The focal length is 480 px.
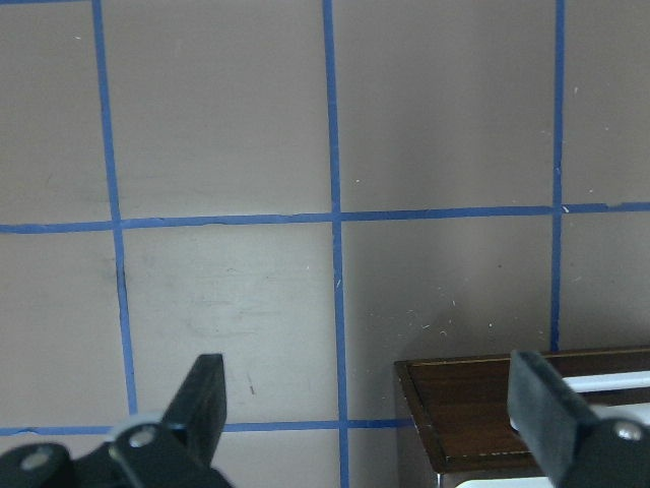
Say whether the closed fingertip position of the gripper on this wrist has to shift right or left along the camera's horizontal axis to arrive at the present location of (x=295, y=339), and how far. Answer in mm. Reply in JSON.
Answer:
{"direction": "left", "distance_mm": 54}

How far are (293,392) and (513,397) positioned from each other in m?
0.43

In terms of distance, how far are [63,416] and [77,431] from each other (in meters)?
0.02

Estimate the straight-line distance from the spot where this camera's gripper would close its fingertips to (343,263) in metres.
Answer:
0.36

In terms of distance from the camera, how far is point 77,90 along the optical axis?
501 millimetres

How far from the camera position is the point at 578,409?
0.356ft

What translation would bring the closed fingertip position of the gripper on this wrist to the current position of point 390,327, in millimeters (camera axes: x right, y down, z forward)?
(52, 56, 371)

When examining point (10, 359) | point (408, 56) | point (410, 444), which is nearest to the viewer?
point (410, 444)

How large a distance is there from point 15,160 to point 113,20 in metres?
0.18

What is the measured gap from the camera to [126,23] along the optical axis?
1.622 feet

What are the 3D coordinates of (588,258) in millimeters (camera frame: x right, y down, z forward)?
(281, 18, 522)

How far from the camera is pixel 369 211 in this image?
20.32 inches

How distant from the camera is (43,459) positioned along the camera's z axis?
9.2 centimetres

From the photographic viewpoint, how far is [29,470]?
8.9 centimetres

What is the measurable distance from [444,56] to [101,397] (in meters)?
0.53

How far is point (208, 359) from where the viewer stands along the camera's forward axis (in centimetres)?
13.9

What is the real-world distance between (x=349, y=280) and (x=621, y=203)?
307 millimetres

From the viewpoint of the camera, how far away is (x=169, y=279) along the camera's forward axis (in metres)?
0.52

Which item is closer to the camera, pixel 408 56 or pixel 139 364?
pixel 408 56

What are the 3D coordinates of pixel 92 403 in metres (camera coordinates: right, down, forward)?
(-0.274, 0.183, 0.540)

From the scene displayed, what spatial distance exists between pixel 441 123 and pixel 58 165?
413mm

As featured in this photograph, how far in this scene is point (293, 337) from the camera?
0.53m

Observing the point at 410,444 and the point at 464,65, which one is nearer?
the point at 410,444

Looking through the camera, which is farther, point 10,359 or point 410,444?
point 10,359

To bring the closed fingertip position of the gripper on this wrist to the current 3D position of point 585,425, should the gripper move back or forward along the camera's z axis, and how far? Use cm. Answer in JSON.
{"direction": "back", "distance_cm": 5.4}

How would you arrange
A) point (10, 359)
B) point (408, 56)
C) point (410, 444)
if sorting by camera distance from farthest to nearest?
point (10, 359) > point (408, 56) > point (410, 444)

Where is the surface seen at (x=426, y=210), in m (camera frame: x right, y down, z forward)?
(0.101, -0.035, 0.516)
